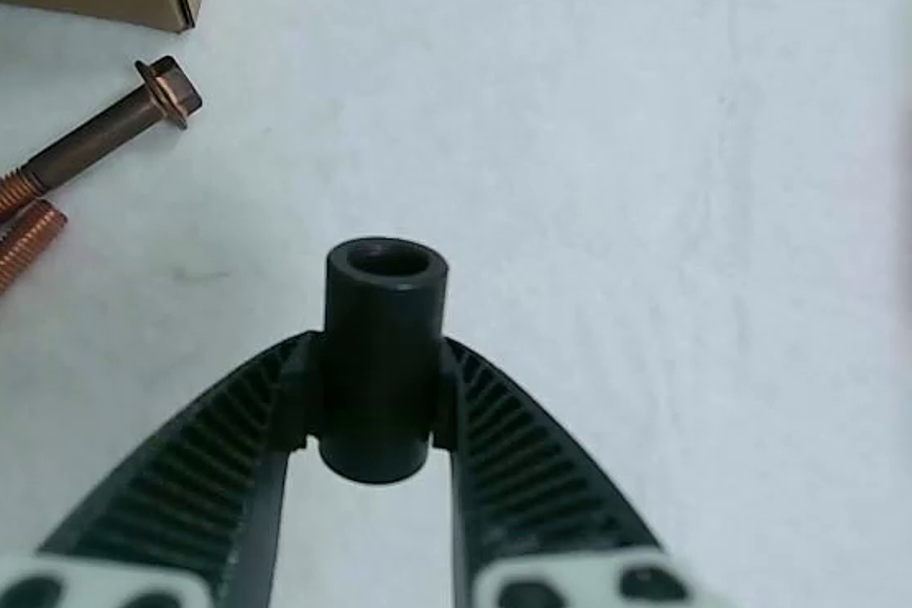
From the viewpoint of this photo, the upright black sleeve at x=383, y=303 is 12 cm away.
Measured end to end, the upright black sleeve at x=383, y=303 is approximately 4 cm.
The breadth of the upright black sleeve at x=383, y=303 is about 2 cm.
